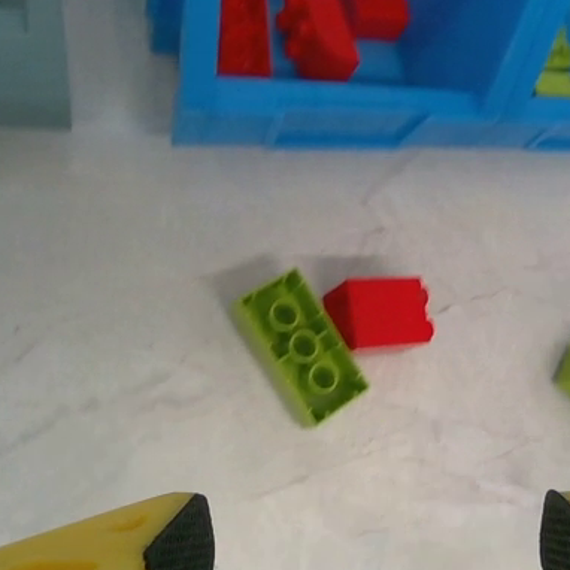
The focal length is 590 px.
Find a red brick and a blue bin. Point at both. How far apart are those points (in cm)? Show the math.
Red brick: pixel (378, 314), depth ≈ 26.3 cm
Blue bin: pixel (352, 127), depth ≈ 27.5 cm
Offset across the image ≈ 8.8 cm
Depth offset = 27.5 - 26.3 = 1.2 cm
Total distance = sqrt(offset across the image^2 + depth offset^2) = sqrt(8.8^2 + 1.2^2) = 8.9 cm
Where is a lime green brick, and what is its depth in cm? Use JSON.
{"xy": [299, 349], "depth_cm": 26.0}
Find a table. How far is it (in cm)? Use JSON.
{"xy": [69, 330], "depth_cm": 23.6}
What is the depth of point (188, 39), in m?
0.204
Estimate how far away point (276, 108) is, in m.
0.244
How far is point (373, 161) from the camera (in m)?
0.318
